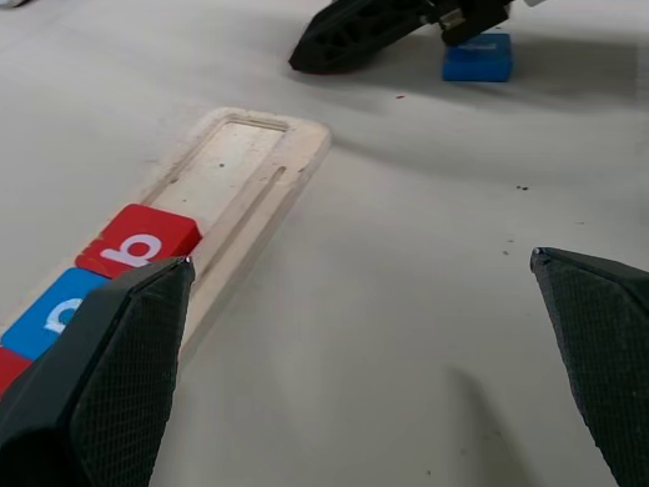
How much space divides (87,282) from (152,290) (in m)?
0.081

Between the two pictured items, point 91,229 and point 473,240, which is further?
point 91,229

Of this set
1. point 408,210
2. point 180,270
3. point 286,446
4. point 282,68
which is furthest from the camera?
point 282,68

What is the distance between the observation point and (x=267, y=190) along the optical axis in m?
0.181

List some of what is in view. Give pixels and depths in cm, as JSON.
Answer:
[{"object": "blue square tile", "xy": [479, 55], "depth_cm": 21.8}]

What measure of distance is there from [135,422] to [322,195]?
121 millimetres

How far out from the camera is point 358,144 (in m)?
0.200

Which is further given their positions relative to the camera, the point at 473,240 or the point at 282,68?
the point at 282,68

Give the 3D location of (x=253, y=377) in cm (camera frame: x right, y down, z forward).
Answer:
(-1.9, 3.6, 13.3)

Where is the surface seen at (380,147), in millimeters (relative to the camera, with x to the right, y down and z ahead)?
(22, -38, 197)

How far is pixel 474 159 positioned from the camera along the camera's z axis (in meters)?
0.186

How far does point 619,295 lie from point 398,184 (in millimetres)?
114

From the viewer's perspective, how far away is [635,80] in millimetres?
211

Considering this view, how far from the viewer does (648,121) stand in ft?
0.627

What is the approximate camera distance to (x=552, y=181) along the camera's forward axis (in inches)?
6.81

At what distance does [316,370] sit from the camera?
133 millimetres

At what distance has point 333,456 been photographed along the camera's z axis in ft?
0.383

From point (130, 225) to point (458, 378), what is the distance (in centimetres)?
11.5
